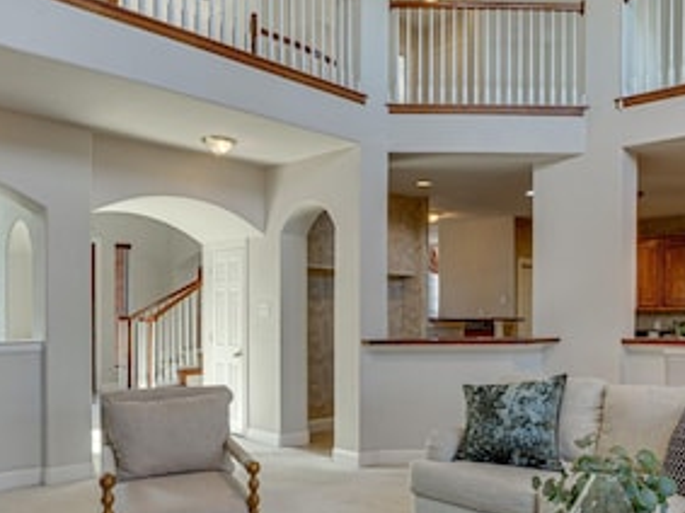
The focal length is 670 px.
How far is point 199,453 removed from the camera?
3440 mm

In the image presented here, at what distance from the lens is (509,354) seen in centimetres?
545

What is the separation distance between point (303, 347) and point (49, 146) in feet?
8.90

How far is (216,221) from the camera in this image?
6647 millimetres

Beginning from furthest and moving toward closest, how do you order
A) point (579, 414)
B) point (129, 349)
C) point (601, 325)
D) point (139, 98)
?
point (129, 349) → point (601, 325) → point (139, 98) → point (579, 414)

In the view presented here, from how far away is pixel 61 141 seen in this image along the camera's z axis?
5200 millimetres

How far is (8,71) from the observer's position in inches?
160

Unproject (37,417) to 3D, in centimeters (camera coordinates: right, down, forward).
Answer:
(-221, 120, 501)

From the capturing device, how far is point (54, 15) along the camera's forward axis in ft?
12.6

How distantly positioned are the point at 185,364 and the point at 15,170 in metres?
3.19

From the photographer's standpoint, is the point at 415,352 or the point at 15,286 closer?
the point at 415,352

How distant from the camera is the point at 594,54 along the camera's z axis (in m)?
5.61

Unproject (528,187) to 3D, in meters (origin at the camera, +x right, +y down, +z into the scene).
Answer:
(2.03, -0.72, 7.14)

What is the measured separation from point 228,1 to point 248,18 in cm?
233

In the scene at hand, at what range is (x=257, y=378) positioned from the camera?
6.50 meters

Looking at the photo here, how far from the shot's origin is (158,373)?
25.1 ft

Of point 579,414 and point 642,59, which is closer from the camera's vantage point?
point 579,414

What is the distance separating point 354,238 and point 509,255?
14.2 feet

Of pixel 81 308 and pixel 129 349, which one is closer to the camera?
pixel 81 308

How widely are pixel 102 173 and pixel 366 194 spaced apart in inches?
81.7

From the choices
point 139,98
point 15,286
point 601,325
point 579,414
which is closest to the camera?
point 579,414

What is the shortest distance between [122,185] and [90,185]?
289 millimetres

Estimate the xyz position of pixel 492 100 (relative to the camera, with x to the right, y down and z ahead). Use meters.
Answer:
(1.34, -1.34, 5.91)
